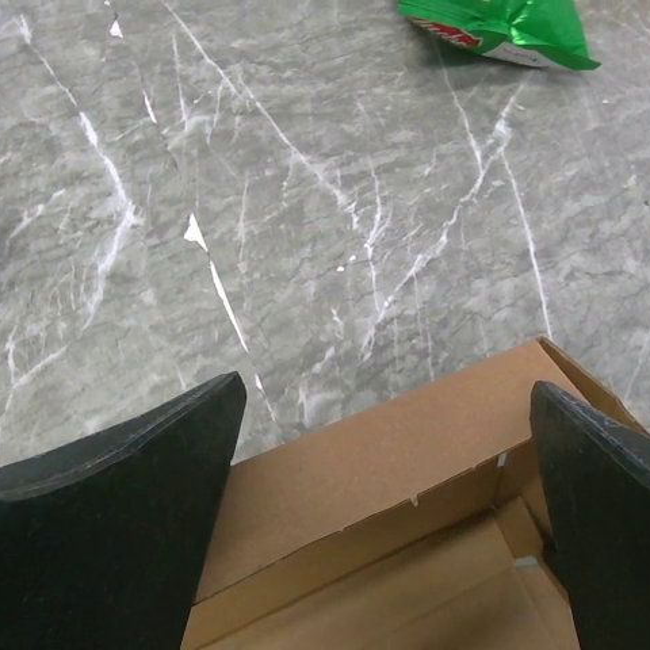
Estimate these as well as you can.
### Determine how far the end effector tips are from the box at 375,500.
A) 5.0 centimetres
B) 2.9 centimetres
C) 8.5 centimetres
B

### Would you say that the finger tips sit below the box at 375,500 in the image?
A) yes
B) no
B

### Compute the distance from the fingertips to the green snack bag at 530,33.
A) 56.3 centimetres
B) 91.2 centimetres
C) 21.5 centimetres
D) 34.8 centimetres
D

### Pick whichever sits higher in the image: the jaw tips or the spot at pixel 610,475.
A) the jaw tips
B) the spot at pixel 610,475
A

